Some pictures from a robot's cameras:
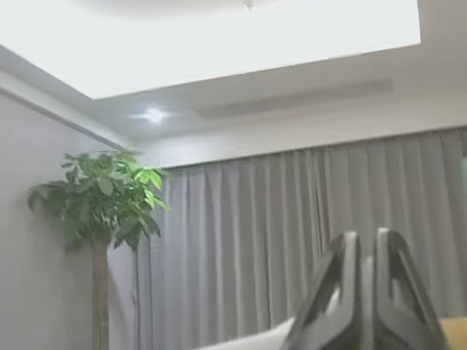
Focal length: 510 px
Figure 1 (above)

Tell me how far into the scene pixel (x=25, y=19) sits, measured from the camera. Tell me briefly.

Around 3.1m.

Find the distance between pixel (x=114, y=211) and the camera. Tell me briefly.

About 3.5m.

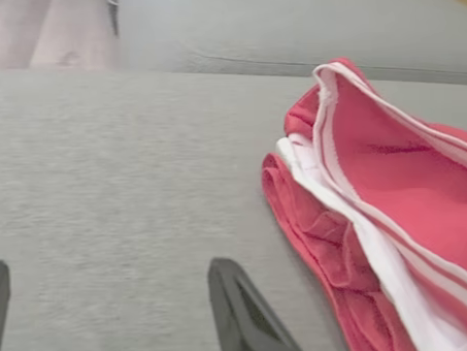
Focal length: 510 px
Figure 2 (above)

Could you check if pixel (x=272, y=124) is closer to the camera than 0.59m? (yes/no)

yes

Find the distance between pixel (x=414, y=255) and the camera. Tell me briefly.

It's about 0.2m away.

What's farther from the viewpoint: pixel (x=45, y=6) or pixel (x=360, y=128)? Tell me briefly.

I'd go with pixel (x=45, y=6).

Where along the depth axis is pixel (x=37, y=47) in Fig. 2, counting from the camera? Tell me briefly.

1.6m or so.

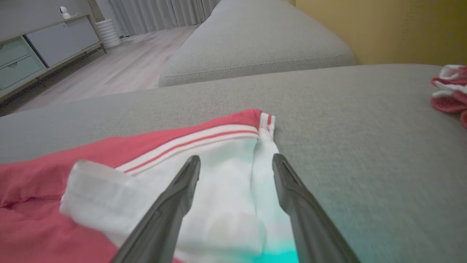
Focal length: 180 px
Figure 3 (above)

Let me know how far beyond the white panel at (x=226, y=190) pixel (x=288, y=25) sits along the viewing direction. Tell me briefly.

Roughly 0.5m.

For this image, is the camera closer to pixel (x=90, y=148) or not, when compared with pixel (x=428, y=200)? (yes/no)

no

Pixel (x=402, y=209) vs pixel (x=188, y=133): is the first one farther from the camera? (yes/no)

no

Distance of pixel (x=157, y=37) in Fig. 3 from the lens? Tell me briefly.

Pixel (x=157, y=37) in Fig. 3 sits about 2.7m away.

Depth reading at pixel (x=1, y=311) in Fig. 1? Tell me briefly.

3.1m, roughly.

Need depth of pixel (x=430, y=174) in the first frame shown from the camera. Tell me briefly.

It's roughly 3.5m from the lens.

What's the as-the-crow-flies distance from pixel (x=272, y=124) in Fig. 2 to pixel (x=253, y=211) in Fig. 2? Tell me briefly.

roughly 0.1m

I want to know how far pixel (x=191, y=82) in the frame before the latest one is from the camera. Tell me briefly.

0.4m from the camera.

